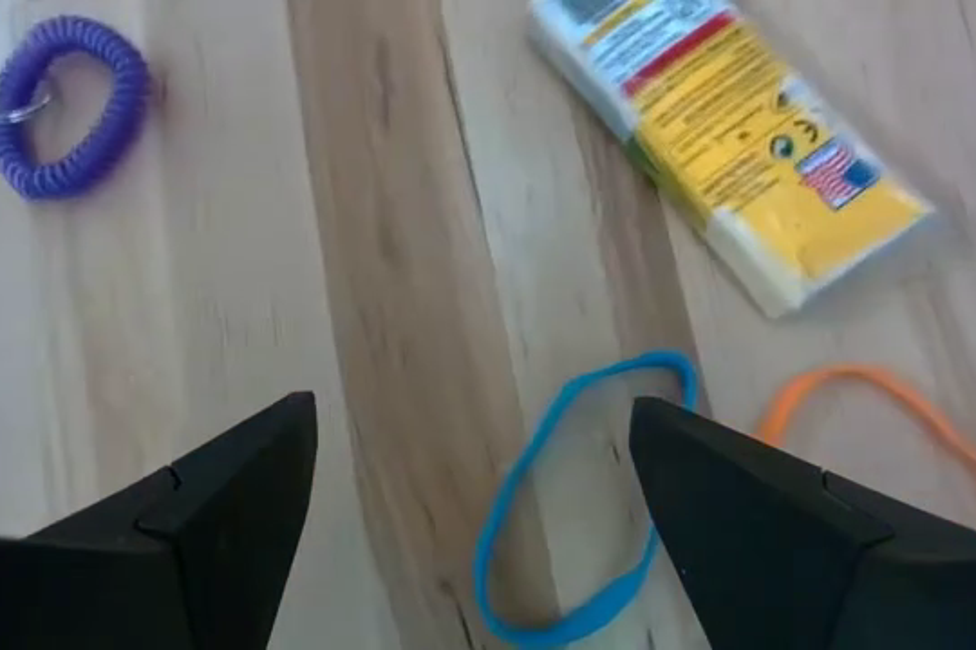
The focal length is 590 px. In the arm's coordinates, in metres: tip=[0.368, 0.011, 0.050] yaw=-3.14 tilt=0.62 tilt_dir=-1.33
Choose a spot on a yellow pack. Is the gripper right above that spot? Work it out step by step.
Yellow pack: at (732, 134)
Going straight down, the gripper lands at: (487, 444)
Offset right in the picture ~ 0.058 m
Offset up in the picture ~ 0.067 m
Picture right, in the arm's axes = (cos(yaw), sin(yaw)) = (cos(-3.14), sin(-3.14)) = (-1.000, -0.002)
Picture up, in the arm's axes = (-sin(yaw), cos(yaw)) = (0.002, -1.000)
Move = offset right * picture right + offset up * picture up = 0.058 * (-1.000, -0.002) + 0.067 * (0.002, -1.000) = (-0.058, -0.067) m
New position = tip + move = (0.368, 0.011) + (-0.058, -0.067) = (0.310, -0.056) m
Length of the move = sqrt((-0.058)**2 + (-0.067)**2) = 0.089 m
Lined up (within 0.02 m)? 0.089 >= 0.02, so no
